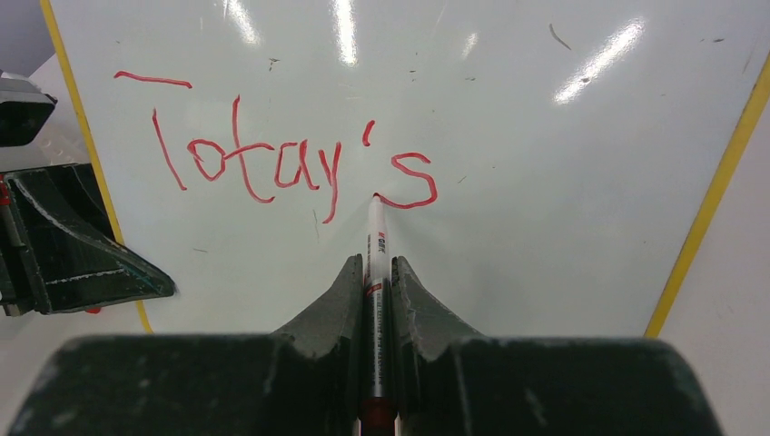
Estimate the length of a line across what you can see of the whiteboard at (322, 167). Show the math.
Real size ≈ 33.6 cm
Edge pixels: (103, 167), (715, 167)
Size in pixels = 715 - 103 = 612 px
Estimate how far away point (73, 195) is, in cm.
28.6
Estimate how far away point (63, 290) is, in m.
0.270
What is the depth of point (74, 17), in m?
0.215
